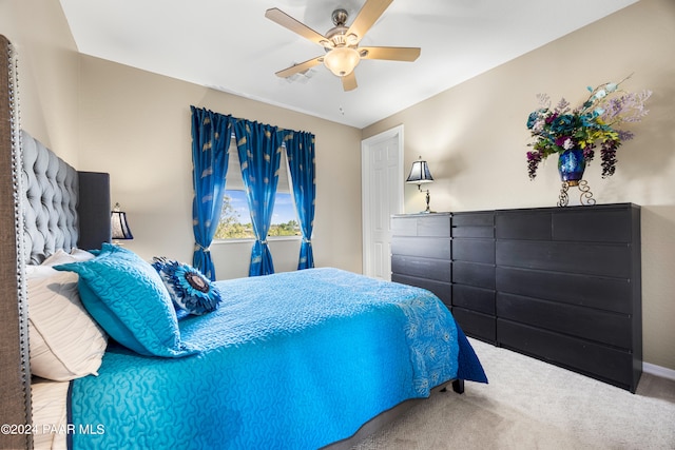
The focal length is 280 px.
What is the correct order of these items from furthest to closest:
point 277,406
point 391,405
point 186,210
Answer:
point 186,210 > point 391,405 > point 277,406

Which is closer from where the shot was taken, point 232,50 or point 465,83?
point 232,50

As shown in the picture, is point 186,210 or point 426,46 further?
point 186,210

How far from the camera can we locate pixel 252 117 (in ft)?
11.8

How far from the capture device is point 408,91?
3.44m

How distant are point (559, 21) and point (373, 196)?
2.83 metres

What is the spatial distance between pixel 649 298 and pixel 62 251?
12.6ft

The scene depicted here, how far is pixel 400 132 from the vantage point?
158 inches

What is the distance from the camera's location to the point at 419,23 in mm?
2262

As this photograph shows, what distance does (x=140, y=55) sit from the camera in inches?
104

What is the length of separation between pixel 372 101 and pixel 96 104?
3036 mm

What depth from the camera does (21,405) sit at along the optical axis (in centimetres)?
65

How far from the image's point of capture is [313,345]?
1208mm

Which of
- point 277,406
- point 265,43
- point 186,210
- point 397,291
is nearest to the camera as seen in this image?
point 277,406

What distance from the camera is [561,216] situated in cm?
212

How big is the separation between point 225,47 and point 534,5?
258 cm

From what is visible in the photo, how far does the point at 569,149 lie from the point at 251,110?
11.1 ft

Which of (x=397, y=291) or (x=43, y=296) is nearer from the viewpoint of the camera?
(x=43, y=296)

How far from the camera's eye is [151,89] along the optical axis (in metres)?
2.95

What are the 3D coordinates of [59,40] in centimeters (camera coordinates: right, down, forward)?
(-205, -136, 203)

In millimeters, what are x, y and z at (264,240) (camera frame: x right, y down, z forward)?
(-955, 206, 3584)

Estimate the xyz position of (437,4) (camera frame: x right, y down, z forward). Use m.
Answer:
(0.75, -1.66, 2.07)

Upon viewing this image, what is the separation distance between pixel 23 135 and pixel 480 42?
3269 mm
